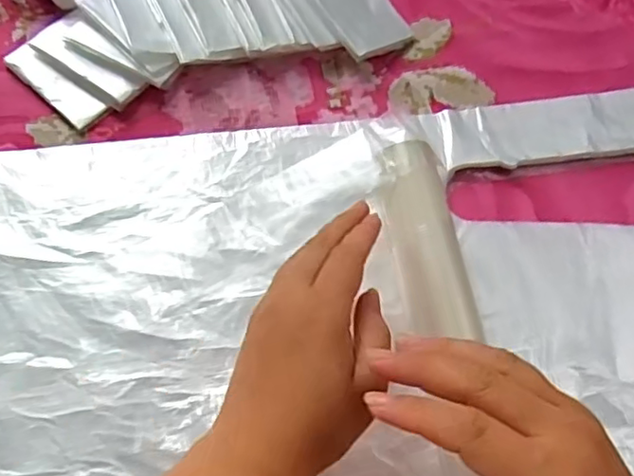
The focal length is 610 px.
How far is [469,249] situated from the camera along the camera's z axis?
402 millimetres

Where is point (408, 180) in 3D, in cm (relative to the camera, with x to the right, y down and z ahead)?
(5.7, -3.5, 37.7)

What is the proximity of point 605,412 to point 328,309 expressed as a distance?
19.7 centimetres

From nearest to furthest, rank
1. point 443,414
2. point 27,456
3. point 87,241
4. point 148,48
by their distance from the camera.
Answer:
1. point 443,414
2. point 27,456
3. point 87,241
4. point 148,48

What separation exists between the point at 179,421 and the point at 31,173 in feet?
0.627

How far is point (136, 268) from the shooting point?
376mm

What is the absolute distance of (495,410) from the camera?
0.234m

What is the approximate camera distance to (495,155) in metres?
0.429

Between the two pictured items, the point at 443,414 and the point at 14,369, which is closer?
the point at 443,414

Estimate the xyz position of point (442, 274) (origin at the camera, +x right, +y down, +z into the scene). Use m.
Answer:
(0.073, 0.021, 0.360)

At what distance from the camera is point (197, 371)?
0.355 metres

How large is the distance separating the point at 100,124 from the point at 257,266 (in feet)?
0.510

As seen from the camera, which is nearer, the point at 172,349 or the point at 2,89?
the point at 172,349

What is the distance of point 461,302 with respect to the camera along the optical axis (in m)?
0.354

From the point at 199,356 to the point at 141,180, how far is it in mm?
125

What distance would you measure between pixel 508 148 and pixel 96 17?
30.9cm

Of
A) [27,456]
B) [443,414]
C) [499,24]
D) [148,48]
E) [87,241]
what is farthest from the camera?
[499,24]

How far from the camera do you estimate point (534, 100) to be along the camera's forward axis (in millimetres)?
460

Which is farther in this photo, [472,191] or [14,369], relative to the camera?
[472,191]

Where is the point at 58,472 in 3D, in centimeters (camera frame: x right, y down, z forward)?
(-14.0, 12.7, 32.8)

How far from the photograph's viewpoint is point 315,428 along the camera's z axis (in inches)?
10.40

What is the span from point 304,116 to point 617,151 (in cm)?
22.4

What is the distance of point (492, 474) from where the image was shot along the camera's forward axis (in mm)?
223
